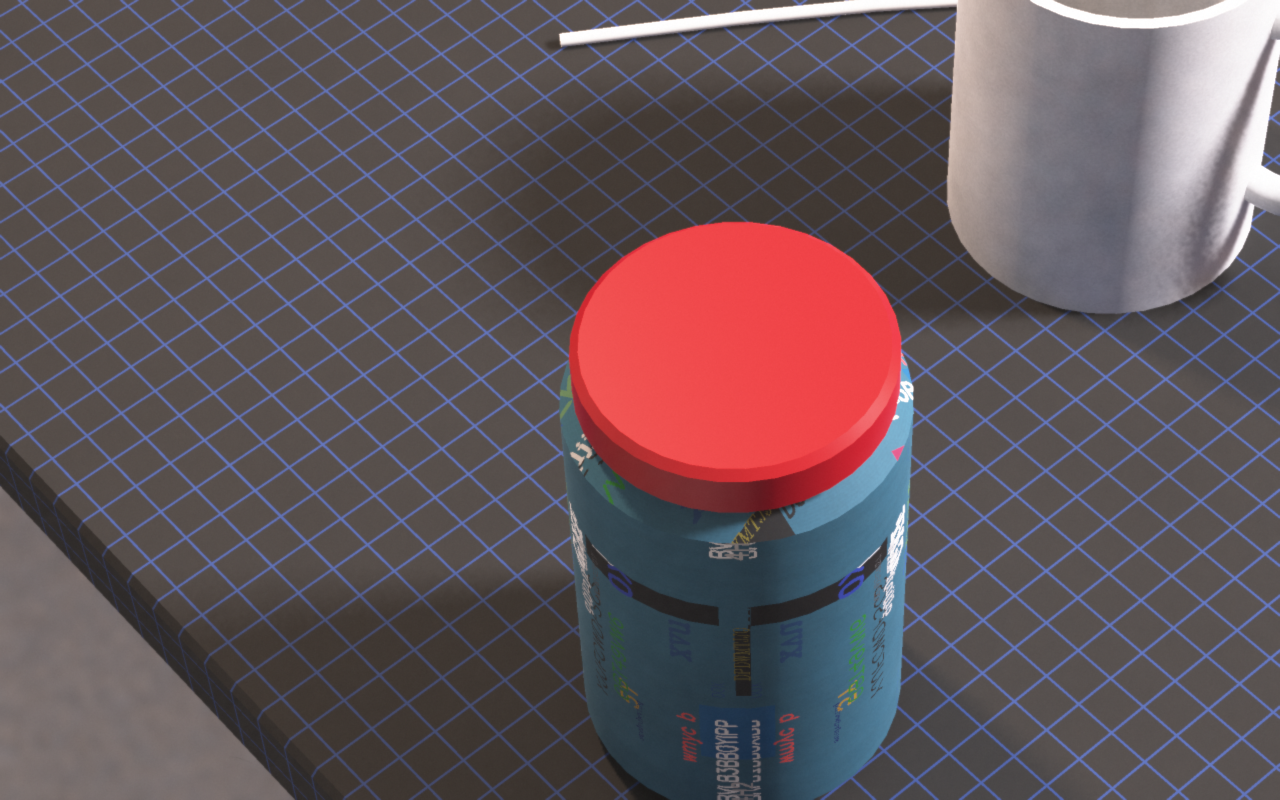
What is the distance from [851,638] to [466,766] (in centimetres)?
11.6

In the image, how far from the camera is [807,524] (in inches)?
28.01

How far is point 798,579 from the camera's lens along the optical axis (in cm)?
72.5

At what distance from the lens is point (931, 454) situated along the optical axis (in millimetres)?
871

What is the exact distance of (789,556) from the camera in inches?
28.22

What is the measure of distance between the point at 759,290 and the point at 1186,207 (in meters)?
0.186

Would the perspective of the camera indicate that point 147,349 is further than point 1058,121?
Yes

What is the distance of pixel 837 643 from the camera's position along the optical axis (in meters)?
0.753

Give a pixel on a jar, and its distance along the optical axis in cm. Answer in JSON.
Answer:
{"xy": [738, 511], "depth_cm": 70.6}

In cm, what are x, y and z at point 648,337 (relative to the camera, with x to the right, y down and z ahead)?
(0.2, -1.4, 72.0)

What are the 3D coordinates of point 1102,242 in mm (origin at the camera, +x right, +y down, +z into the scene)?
(122, -42, 875)

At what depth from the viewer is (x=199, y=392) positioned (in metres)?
0.893

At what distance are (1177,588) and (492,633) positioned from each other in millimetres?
175

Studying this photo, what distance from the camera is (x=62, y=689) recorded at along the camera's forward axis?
182.7 centimetres

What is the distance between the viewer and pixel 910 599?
2.767 feet

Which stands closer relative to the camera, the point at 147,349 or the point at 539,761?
the point at 539,761

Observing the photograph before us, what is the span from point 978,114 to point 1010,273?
0.053 m

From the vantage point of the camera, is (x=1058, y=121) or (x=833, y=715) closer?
(x=833, y=715)
